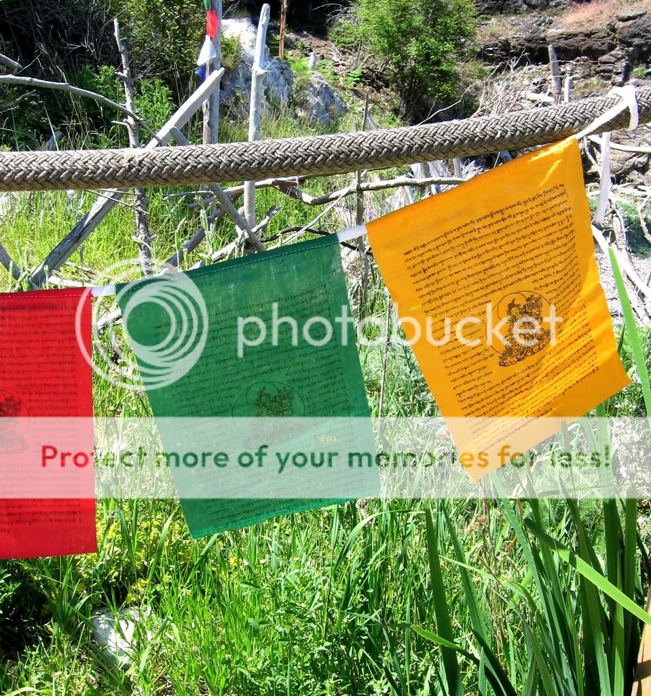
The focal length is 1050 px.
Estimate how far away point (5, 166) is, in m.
0.993
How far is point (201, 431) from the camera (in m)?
1.045
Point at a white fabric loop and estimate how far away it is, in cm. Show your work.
Location: (616, 110)
Edge pixels: (576, 139), (637, 95)
Apparent span = sqrt((637 - 576)^2 + (139 - 95)^2) = 75 px
Actual span: about 7.2 cm
Depth = focal length * actual span / apparent span = 1050 * 7.2 / 75 = 100.8 cm
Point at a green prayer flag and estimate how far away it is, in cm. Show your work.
Location: (254, 383)
Edge pixels: (223, 262), (288, 513)
Apparent span = sqrt((288 - 223)^2 + (513 - 262)^2) = 259 px
Actual span: about 25.7 cm
Depth = focal length * actual span / apparent span = 1050 * 25.7 / 259 = 104.2 cm
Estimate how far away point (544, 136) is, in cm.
102.3
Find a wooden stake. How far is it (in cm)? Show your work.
Location: (136, 142)
Edge pixels: (115, 19), (149, 273)
Apparent span = sqrt((149 - 115)^2 + (273 - 19)^2) = 256 px
Actual span: about 46.0 cm
Depth = focal length * actual span / apparent span = 1050 * 46.0 / 256 = 188.7 cm
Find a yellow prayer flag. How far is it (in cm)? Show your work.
Location: (503, 302)
Edge pixels: (492, 171), (516, 453)
Apparent span = sqrt((516 - 492)^2 + (453 - 171)^2) = 283 px
Actual span: about 27.9 cm
Depth = focal length * actual span / apparent span = 1050 * 27.9 / 283 = 103.5 cm
